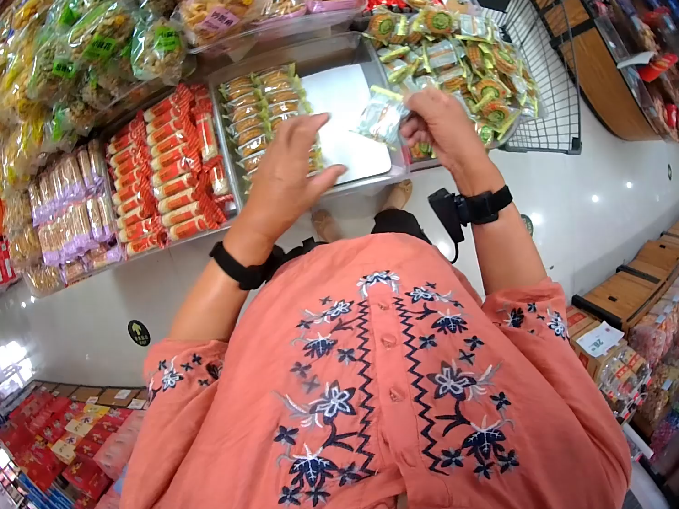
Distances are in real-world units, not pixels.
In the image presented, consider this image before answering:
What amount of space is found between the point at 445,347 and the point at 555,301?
0.683 feet

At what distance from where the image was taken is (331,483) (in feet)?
0.379

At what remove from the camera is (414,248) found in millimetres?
348

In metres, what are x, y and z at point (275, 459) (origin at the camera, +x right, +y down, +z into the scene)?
(-0.036, 0.123, 0.132)

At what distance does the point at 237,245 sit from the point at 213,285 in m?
0.059

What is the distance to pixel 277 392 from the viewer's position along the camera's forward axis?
17.0cm

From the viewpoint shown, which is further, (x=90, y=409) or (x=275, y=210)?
(x=90, y=409)

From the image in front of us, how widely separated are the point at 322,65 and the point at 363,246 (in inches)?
16.29

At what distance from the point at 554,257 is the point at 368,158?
1.821m

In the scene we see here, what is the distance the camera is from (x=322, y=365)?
7.69 inches

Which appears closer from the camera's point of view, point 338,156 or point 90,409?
point 338,156

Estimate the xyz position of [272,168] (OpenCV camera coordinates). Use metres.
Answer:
(-0.075, -0.097, 0.301)

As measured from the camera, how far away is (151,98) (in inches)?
15.24

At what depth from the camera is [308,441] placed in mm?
142

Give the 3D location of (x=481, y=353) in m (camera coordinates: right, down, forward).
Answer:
(0.103, 0.072, 0.176)

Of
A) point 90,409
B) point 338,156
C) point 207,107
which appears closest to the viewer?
point 207,107

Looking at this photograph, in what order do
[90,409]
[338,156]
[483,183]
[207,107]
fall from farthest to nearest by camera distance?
1. [90,409]
2. [338,156]
3. [207,107]
4. [483,183]

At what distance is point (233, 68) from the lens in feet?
1.347

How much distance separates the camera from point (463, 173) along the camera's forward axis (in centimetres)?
30.7

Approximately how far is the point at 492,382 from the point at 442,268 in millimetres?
175

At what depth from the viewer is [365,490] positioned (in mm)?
97

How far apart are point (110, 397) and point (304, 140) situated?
221.6cm
